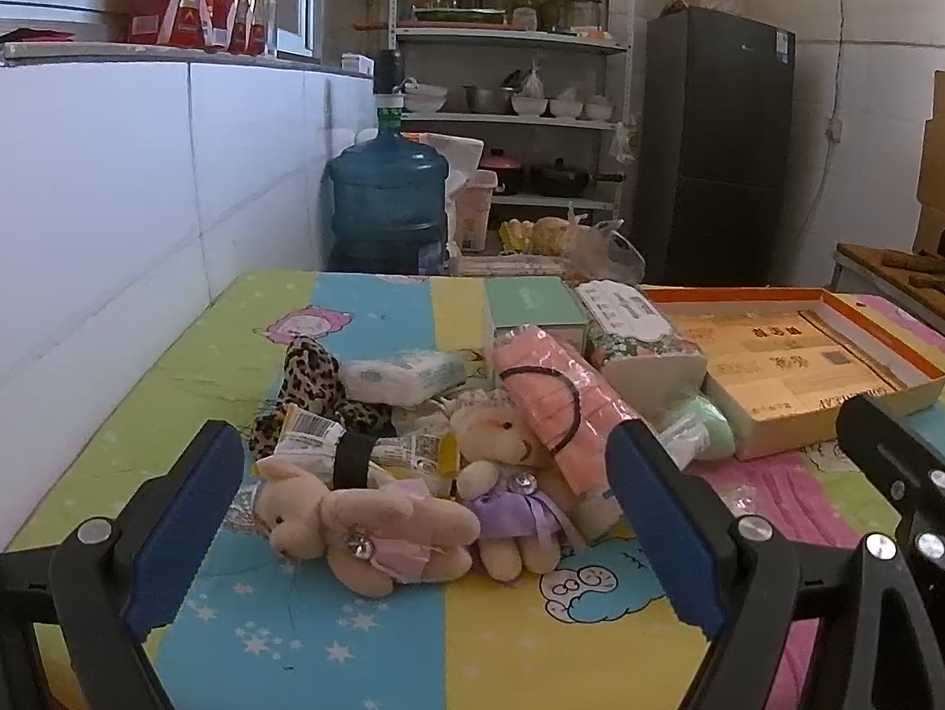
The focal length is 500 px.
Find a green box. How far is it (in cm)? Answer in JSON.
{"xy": [534, 309], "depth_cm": 34.9}
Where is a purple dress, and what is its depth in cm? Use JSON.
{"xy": [506, 493], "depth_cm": 23.4}
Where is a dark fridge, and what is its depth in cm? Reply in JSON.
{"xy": [718, 141], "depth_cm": 172.1}
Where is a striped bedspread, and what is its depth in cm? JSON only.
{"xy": [514, 656], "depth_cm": 17.2}
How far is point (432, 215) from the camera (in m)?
1.104
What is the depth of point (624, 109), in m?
1.865
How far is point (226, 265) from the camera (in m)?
0.568
